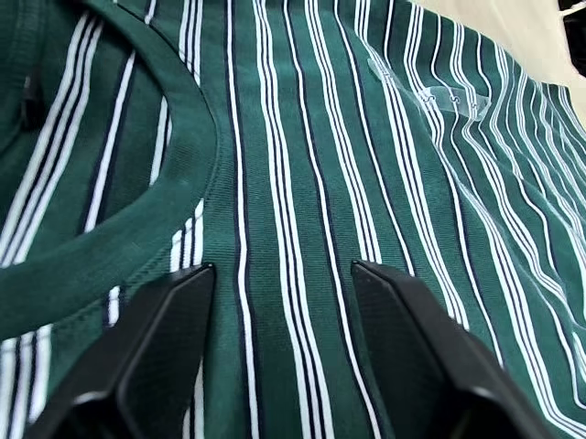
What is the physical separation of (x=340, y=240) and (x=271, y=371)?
5.7 cm

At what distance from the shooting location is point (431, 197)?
0.149 meters

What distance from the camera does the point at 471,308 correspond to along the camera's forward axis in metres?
0.124

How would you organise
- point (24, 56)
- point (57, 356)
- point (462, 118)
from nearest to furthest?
point (57, 356) < point (24, 56) < point (462, 118)

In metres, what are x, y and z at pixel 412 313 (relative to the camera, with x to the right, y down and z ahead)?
(0.028, 0.018, 0.064)

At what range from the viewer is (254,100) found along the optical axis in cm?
14.0

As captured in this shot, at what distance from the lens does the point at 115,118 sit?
10.8 cm

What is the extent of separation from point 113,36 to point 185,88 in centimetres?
3.6

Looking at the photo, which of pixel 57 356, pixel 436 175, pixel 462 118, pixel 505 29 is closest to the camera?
pixel 57 356

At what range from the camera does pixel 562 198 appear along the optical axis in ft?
0.676

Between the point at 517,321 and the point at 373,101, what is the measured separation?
0.458 feet

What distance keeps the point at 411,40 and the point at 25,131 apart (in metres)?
0.251

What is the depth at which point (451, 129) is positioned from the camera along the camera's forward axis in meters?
0.194

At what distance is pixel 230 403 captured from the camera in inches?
3.33

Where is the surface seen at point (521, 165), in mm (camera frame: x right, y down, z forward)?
(173, -53, 209)

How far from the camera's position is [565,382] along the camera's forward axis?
0.410 ft

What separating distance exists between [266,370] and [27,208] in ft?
0.305

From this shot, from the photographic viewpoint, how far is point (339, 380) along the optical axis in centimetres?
9.4

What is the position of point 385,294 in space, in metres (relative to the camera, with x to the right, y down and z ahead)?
(0.025, 0.016, 0.074)

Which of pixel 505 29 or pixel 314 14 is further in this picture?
pixel 505 29

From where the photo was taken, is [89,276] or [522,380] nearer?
[89,276]

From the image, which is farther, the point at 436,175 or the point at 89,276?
the point at 436,175

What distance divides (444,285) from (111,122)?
15.4cm
